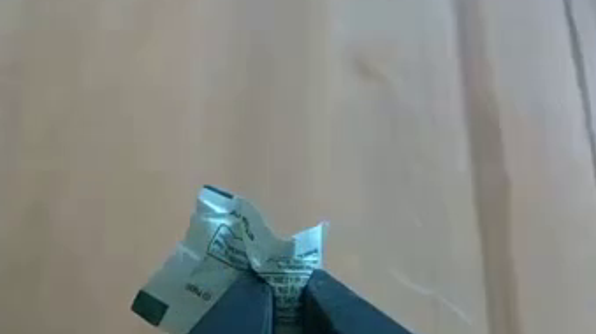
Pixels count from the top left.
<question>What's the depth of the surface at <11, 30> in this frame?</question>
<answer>Approx. 5.9 inches</answer>
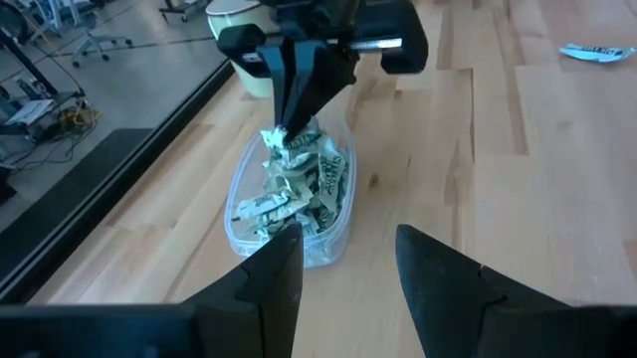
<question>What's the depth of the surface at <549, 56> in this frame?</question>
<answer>Approx. 14.5 inches</answer>
